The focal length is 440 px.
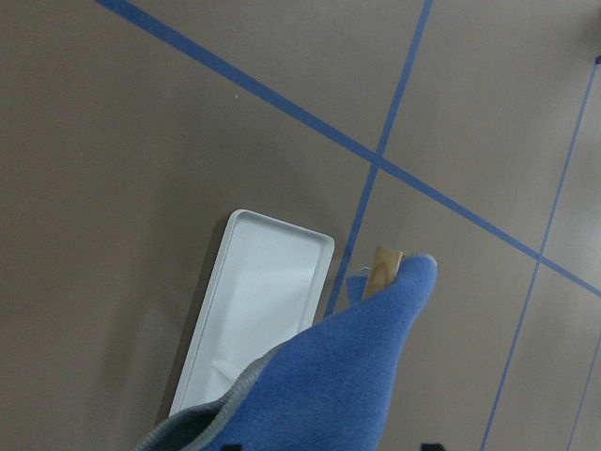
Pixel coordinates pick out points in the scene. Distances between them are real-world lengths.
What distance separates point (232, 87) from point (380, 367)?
0.703ft

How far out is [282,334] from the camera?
37.7cm

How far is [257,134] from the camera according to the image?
0.331 meters

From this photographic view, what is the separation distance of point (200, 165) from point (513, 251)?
484 mm

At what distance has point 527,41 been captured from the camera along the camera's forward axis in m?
0.544

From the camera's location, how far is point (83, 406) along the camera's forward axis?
0.934ft

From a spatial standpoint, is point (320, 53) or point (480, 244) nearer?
point (320, 53)

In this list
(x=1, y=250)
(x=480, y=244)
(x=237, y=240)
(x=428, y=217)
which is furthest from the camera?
(x=480, y=244)

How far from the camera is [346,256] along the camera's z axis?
0.411m

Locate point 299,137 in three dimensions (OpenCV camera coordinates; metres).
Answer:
(-0.002, -0.074, 0.355)

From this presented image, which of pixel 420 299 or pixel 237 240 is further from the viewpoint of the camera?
pixel 237 240

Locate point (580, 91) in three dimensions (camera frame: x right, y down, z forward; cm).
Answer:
(42.5, -20.7, 66.0)

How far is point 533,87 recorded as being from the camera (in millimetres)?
573

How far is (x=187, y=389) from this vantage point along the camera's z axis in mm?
329

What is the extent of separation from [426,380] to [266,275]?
11.39 inches

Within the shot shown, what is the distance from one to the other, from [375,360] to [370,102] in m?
0.259

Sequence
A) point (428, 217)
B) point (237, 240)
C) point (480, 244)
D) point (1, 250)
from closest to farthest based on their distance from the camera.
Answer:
point (1, 250), point (237, 240), point (428, 217), point (480, 244)

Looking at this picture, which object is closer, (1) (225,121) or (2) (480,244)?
(1) (225,121)

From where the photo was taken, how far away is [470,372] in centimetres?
59.3

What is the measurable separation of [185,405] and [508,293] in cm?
48.4

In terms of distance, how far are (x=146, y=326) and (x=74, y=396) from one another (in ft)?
0.197

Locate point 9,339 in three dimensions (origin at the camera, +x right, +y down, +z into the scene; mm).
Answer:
(-169, 65, 253)

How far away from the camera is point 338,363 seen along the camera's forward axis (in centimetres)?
20.5
